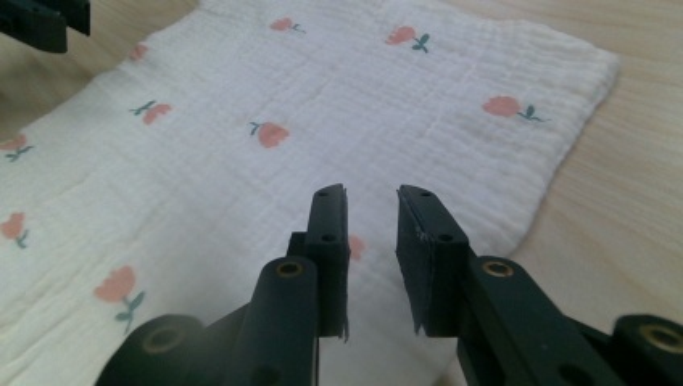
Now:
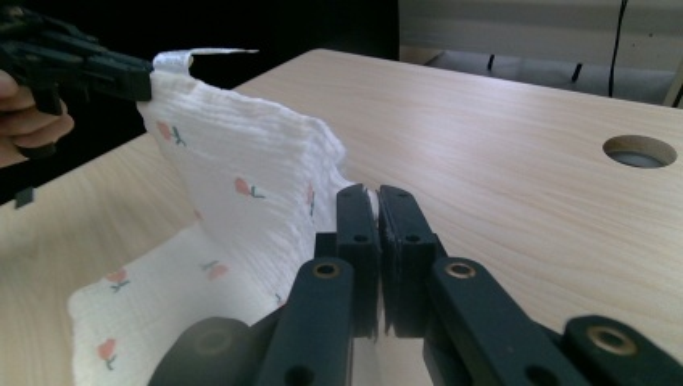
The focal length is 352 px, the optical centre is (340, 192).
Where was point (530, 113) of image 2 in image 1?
out of view
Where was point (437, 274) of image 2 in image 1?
on the gripper
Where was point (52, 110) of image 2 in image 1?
out of view
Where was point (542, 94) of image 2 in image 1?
out of view
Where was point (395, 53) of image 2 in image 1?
out of view
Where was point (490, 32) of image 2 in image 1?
out of view
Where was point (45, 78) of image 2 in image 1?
out of view
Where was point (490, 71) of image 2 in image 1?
out of view
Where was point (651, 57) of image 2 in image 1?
out of view
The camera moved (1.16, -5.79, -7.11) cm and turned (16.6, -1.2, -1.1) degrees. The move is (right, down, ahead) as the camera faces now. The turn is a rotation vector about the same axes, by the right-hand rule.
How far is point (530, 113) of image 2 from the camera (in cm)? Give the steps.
Same point in image 1: out of view, so can't triangulate
Depth ~ 37.5 cm
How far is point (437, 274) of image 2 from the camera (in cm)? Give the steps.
Same point in image 1: it moves with the camera, so can't triangulate
Depth ~ 6.8 cm
